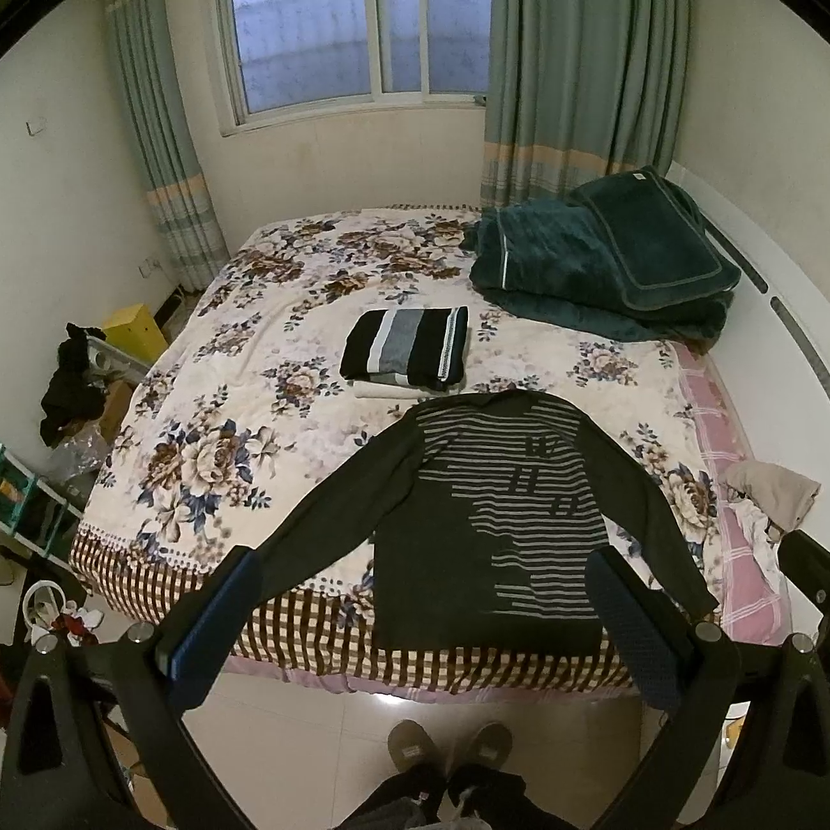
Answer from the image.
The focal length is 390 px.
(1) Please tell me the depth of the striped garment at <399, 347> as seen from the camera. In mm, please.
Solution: 899 mm
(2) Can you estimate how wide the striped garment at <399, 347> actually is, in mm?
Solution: 283 mm
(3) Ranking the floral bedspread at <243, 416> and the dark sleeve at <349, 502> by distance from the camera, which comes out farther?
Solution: The floral bedspread
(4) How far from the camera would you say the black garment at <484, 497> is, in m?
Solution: 0.779 m
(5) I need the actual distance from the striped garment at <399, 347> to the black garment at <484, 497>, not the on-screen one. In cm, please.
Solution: 39.4 cm
